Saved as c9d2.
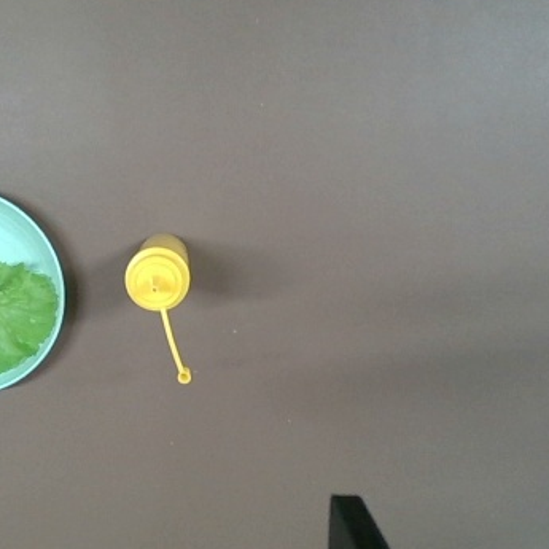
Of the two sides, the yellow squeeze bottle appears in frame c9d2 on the left.
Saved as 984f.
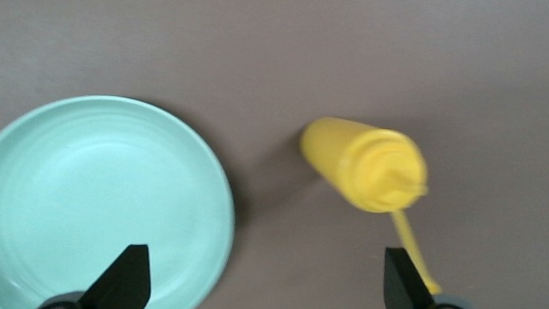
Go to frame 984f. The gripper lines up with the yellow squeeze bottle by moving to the right.
